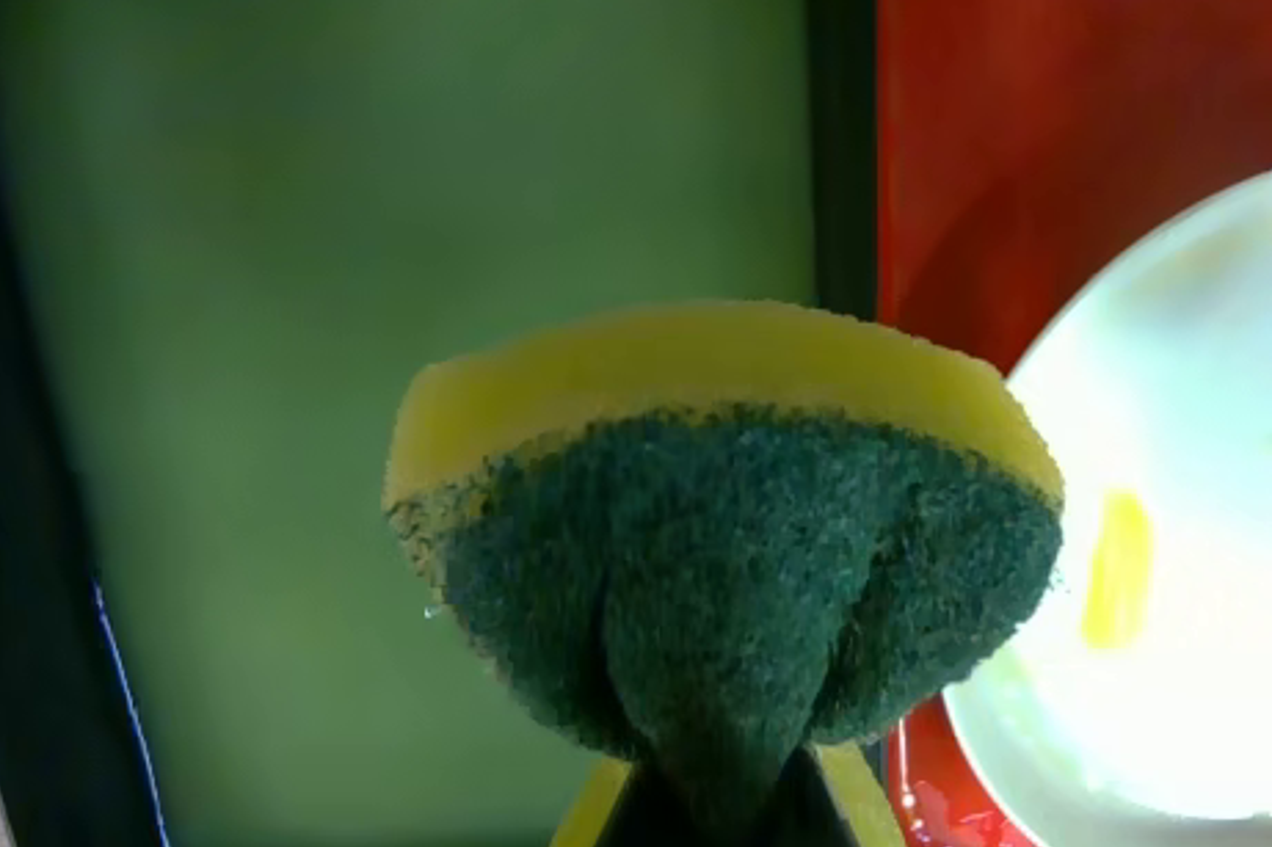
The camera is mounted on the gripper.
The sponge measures 0.044 m across.
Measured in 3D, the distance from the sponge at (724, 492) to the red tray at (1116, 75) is 0.171 m.
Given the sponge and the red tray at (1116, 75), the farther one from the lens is the red tray.
